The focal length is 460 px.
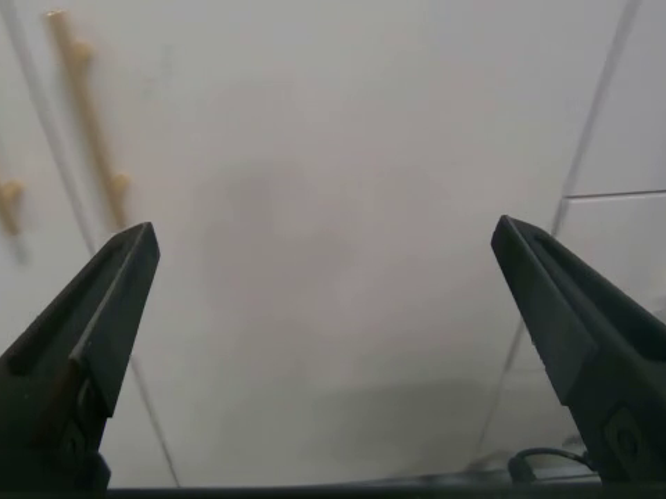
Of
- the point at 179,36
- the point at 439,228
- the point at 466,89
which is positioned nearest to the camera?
the point at 179,36

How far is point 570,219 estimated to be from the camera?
398 mm

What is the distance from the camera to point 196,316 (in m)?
0.396

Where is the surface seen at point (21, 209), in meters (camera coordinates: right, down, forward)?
(-0.227, -0.029, 0.308)

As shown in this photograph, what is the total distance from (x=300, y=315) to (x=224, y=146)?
177 mm

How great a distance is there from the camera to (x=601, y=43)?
311mm

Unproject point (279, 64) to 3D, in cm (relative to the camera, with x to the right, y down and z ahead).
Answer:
(-3.4, -11.6, 28.1)

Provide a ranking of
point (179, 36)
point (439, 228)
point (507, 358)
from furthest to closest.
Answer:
point (507, 358) > point (439, 228) > point (179, 36)

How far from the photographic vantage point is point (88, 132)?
0.283m

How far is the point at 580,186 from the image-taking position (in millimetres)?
379

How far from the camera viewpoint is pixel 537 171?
1.190ft

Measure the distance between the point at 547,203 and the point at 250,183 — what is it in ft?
0.792

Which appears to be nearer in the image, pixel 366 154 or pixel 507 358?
pixel 366 154

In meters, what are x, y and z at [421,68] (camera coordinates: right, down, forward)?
(0.056, -0.117, 0.298)

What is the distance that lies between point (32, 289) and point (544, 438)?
634 mm

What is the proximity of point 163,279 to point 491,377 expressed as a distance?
1.222 feet

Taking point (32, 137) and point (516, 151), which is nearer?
point (32, 137)

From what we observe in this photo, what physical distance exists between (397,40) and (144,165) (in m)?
0.186

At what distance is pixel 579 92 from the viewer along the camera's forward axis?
1.079 feet

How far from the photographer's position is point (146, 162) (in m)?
0.303

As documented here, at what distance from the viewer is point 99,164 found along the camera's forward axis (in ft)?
0.974

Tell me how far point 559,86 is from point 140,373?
43.2cm

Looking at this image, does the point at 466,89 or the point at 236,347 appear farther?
the point at 236,347
